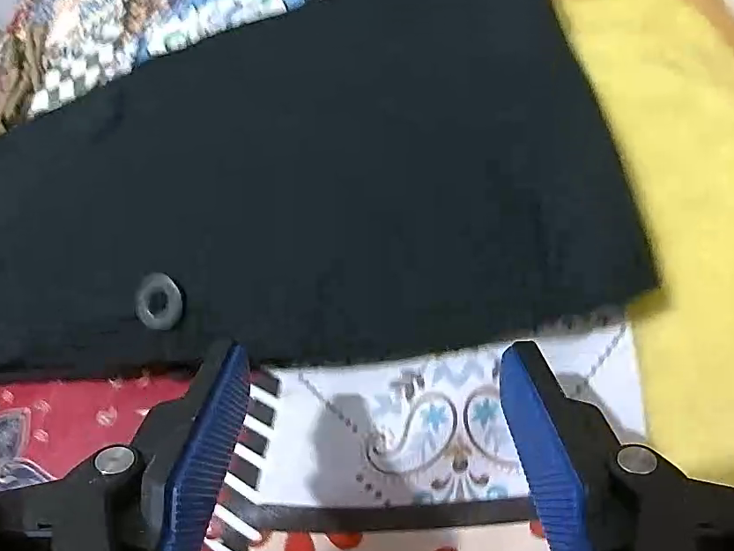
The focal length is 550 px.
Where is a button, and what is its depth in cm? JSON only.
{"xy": [159, 297], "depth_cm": 16.4}
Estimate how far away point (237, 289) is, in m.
0.167
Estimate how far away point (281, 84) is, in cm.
21.7
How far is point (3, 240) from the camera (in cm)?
24.6
